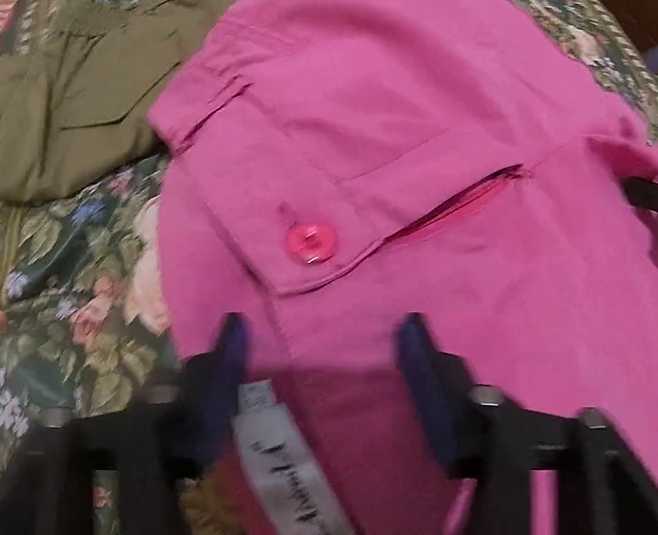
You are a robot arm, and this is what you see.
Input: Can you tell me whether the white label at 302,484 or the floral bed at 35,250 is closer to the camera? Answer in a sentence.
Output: The white label is closer.
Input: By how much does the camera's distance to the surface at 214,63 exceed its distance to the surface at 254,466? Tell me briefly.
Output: by 76mm
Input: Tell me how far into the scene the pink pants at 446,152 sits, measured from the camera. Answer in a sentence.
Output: I'd say 144mm.
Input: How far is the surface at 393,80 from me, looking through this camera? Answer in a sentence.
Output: I'd say 157mm.
